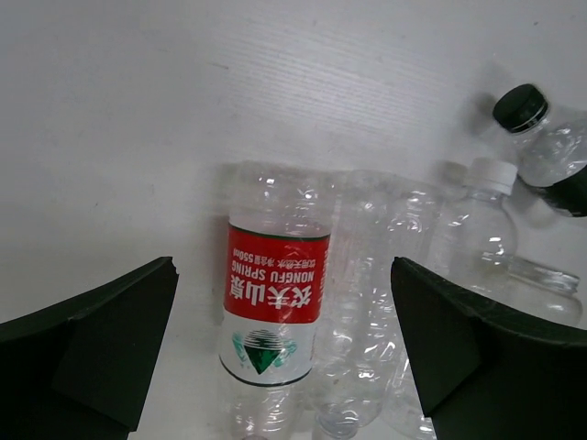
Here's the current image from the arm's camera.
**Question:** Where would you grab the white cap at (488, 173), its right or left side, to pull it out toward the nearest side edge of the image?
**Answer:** Right.

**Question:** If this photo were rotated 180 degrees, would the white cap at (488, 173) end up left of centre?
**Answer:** Yes.

